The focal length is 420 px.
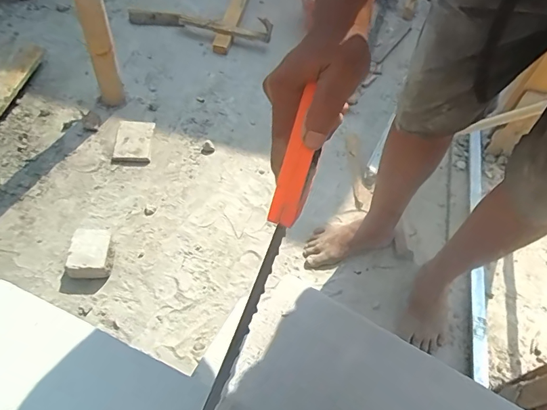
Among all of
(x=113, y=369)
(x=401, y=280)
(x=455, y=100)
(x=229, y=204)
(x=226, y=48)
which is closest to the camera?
(x=113, y=369)

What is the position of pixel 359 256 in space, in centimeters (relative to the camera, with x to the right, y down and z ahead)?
(21.4, 12.8, 104.4)

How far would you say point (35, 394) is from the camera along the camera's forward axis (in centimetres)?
37.0

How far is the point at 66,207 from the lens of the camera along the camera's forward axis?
43.06 inches

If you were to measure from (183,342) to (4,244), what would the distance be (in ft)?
1.704

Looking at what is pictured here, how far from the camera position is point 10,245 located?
40.51 inches

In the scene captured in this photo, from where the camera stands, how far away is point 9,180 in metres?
1.126

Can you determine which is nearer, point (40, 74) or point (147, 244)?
point (147, 244)

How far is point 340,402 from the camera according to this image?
18.46 inches

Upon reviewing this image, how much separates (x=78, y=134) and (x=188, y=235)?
0.488 metres

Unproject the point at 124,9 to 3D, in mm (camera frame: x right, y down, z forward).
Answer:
(-561, -738, 1590)

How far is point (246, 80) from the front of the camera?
139.9 centimetres

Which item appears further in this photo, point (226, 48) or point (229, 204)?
point (226, 48)

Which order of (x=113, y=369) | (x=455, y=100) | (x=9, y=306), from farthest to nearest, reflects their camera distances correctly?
(x=455, y=100)
(x=9, y=306)
(x=113, y=369)

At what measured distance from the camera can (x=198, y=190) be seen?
3.755ft

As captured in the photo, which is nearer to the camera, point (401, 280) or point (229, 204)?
point (401, 280)

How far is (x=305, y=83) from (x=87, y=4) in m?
0.925

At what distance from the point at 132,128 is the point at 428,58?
0.882 meters

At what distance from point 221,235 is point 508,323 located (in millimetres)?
711

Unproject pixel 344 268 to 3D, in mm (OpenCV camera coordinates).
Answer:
(171, 155, 1019)

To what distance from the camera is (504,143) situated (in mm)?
1244

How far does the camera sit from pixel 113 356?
1.287ft

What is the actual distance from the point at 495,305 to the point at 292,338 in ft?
2.360
